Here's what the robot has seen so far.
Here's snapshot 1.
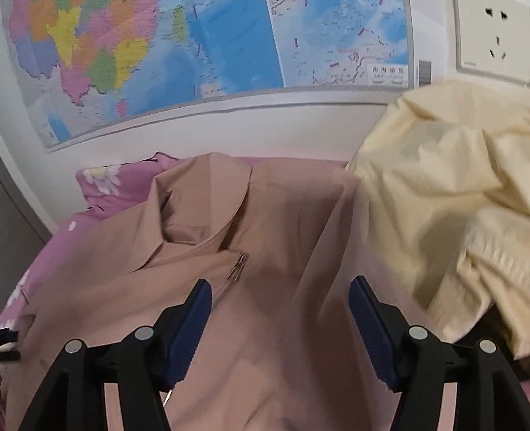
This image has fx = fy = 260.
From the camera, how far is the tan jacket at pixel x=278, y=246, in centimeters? 28.2 centimeters
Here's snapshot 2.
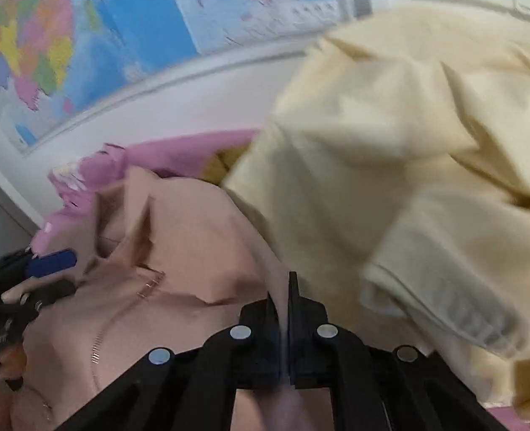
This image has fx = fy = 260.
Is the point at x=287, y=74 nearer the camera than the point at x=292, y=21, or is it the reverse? The point at x=292, y=21
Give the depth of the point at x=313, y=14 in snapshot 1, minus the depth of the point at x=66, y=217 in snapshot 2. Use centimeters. -26.4 centimeters
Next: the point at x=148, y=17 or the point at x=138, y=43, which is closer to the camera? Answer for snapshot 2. The point at x=148, y=17
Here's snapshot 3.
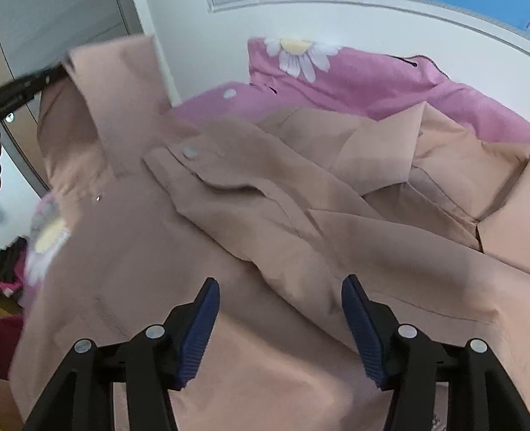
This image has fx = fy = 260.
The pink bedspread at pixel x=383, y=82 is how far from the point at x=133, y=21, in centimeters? 117.7 centimeters
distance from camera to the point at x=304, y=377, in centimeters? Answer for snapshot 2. 6.4 centimeters
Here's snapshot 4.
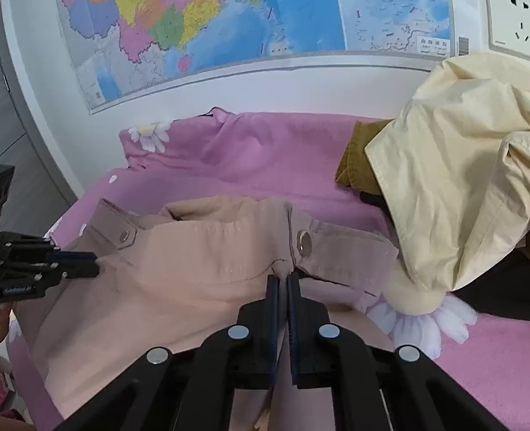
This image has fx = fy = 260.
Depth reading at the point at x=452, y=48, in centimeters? 18.8 centimeters
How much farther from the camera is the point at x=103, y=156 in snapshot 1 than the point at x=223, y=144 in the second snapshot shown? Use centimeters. 18.4 centimeters
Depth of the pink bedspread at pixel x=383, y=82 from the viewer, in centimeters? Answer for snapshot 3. 27.3 centimeters
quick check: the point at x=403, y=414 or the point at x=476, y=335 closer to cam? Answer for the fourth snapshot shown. The point at x=403, y=414
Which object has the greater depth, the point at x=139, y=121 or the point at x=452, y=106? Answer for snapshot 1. The point at x=139, y=121
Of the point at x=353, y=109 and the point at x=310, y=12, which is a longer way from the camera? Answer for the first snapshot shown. The point at x=353, y=109
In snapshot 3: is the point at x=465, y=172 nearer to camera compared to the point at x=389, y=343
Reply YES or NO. NO
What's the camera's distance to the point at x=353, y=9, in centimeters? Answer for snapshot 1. 16.6 centimeters
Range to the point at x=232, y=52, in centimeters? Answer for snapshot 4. 32.2 centimeters
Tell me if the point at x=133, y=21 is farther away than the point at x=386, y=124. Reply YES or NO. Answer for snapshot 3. YES
